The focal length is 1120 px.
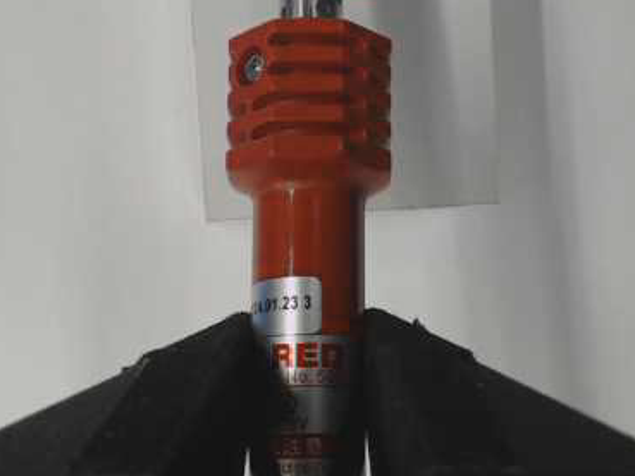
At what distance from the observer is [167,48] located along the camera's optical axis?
0.23 metres

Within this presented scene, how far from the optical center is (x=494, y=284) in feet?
0.77

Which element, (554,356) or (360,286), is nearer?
(360,286)

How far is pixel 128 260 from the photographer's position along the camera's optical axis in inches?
9.23

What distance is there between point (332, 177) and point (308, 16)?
2.4 cm

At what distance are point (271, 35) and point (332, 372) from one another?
0.05 m

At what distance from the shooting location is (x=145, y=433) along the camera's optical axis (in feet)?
0.32

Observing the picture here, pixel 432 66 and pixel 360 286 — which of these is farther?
pixel 432 66

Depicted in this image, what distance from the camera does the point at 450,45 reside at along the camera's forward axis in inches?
8.37

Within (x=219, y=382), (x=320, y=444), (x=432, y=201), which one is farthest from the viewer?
(x=432, y=201)

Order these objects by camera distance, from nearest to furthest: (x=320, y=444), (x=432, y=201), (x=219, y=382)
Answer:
(x=219, y=382) < (x=320, y=444) < (x=432, y=201)

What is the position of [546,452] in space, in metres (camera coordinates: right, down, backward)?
(0.019, 0.018, -0.092)

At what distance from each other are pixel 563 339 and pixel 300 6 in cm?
10.7

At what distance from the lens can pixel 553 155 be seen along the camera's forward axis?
0.775 feet

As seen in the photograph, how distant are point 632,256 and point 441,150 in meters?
0.05

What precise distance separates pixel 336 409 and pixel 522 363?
3.67 inches

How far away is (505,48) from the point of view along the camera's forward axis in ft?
0.77

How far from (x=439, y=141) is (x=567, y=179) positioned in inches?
1.55

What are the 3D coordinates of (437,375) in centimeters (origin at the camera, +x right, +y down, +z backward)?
(1.3, 1.4, -11.7)

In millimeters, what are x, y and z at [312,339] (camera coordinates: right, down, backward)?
(-1, 14, -153)

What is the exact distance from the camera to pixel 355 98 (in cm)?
15.9

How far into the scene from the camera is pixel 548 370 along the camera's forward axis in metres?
0.24
